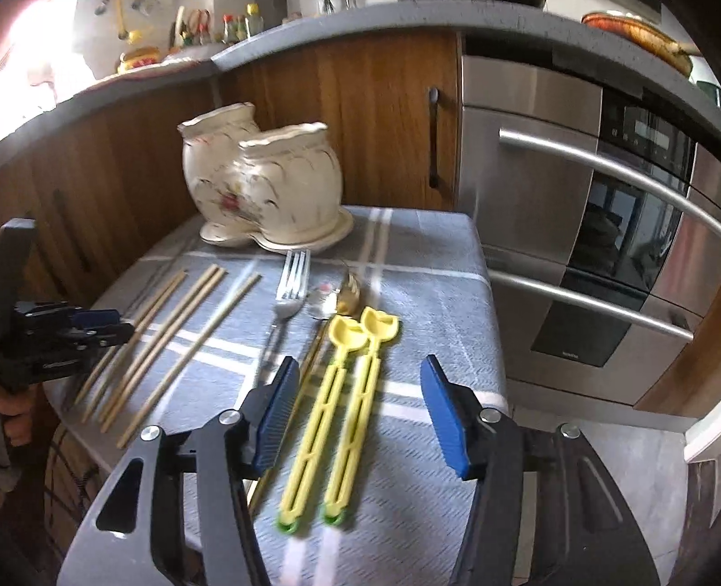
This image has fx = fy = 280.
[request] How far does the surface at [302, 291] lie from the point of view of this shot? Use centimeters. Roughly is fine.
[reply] 22 cm
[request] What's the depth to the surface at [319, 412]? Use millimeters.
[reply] 134 mm
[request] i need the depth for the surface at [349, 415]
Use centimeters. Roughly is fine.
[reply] 13 cm
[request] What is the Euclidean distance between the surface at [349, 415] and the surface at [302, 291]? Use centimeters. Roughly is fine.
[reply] 12 cm
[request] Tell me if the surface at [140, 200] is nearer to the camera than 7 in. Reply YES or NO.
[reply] NO
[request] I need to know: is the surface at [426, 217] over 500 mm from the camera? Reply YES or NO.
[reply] NO
